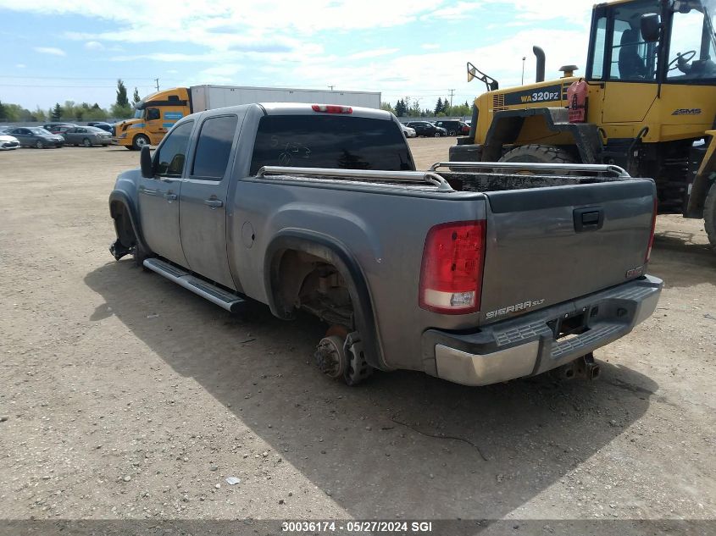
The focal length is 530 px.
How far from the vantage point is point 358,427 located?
324 cm

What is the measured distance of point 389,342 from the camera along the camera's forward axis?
303 centimetres

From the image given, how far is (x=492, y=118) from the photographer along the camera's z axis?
28.0ft

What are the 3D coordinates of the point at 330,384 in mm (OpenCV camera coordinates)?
(-193, 832, 3768)

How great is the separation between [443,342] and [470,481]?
0.73 m

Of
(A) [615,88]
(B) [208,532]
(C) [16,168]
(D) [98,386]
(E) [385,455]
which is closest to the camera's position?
(B) [208,532]

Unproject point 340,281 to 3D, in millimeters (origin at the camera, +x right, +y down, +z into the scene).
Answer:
(-128, 98, 3816)

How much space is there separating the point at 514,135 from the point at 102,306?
255 inches

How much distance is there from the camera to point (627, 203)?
332cm

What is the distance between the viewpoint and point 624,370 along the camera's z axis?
12.8ft

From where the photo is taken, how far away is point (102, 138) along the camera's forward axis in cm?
3862

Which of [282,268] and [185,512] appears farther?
[282,268]

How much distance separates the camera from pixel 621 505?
2.52m

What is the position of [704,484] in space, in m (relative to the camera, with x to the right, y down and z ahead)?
(1.74, 1.09, 2.65)

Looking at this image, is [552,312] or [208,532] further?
[552,312]

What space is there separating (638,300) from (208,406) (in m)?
2.86

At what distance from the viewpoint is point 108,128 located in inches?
1809

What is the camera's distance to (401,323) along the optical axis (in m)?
2.92

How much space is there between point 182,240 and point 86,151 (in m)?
33.5

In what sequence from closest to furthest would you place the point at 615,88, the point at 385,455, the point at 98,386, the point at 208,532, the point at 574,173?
the point at 208,532
the point at 385,455
the point at 98,386
the point at 574,173
the point at 615,88

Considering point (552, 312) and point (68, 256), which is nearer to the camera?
point (552, 312)

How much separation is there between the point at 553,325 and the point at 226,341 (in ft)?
8.99

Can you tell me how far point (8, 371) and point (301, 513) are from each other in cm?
288
